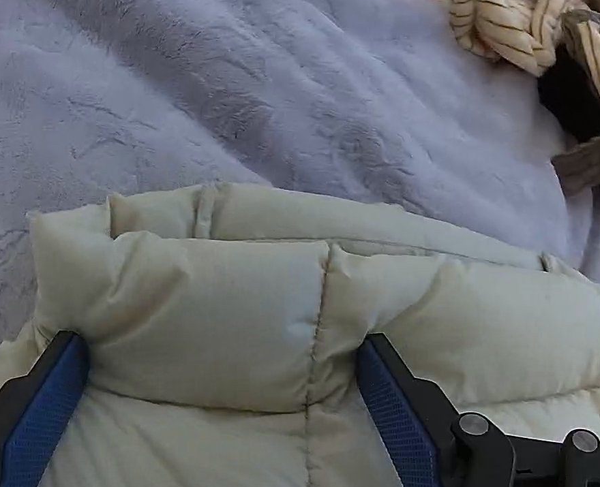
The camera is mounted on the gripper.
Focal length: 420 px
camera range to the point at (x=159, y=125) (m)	0.16
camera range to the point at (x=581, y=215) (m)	0.33
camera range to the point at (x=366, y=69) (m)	0.24
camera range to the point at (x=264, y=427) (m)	0.11
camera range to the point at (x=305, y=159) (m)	0.18
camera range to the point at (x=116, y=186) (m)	0.14
